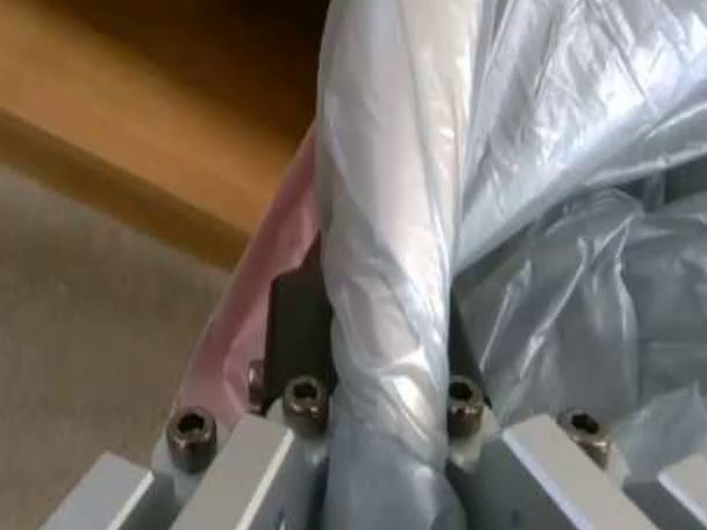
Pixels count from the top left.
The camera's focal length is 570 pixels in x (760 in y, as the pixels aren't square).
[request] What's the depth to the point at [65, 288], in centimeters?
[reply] about 41.1 cm
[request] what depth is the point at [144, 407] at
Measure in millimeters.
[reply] about 413 mm
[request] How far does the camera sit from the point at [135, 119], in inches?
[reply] about 16.5 in
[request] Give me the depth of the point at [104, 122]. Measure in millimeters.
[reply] about 404 mm
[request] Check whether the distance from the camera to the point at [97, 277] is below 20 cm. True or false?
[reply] false
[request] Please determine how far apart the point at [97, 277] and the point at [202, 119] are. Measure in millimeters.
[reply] about 127 mm
